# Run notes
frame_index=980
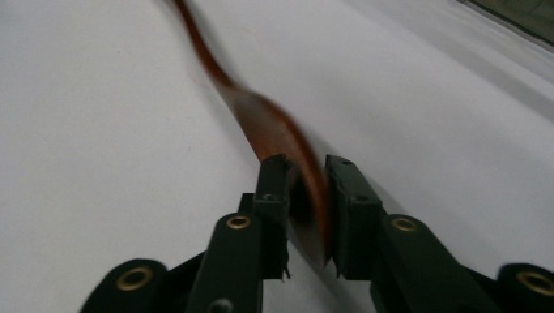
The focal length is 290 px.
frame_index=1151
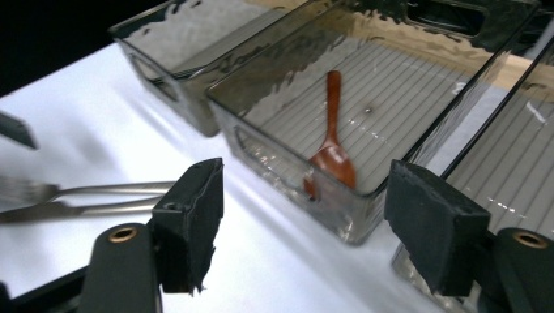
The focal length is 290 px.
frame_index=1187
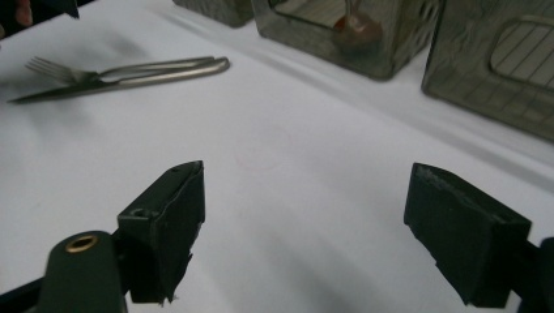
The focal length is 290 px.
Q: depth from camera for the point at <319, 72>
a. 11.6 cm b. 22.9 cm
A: b.
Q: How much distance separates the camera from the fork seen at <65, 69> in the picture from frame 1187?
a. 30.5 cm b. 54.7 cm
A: a.
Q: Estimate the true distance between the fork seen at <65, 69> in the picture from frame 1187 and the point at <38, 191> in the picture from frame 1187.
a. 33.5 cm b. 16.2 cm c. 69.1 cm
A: b.
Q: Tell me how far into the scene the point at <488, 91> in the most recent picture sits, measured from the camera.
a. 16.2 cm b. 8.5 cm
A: a.
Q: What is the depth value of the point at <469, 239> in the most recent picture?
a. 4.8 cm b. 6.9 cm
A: b.
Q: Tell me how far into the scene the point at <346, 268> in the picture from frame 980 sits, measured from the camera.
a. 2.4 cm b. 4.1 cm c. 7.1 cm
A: c.
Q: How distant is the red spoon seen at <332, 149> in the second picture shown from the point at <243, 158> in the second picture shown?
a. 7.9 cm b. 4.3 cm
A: a.
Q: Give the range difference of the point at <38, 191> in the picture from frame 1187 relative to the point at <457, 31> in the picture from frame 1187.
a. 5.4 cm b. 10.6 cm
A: a.
